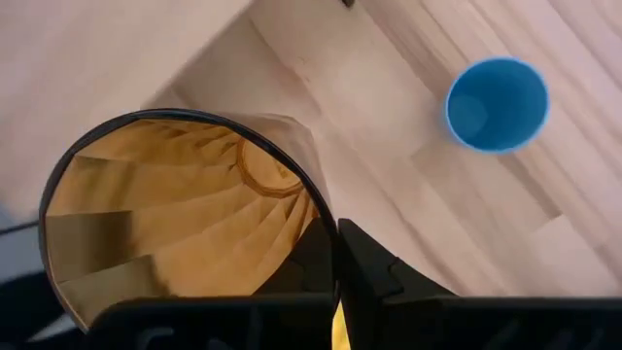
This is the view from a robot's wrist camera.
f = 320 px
Between the blue cup seen at (498, 103) and point (282, 105), the distance is 0.24 m.
From where the picture was taken, the blue cup seen at (498, 103) is about 0.32 m away.
From where the picture was taken, point (306, 266) is about 0.07 m away.
The camera is separated from point (407, 233) by 0.38 m.
Comparing point (440, 291) and point (451, 114), the smaller distance from the camera belongs to point (440, 291).
Point (419, 190) has a depth from the camera of 0.37 m.
The range from the camera to point (282, 105) is 0.40 m.
The camera sees point (366, 93) at a depth of 0.38 m.
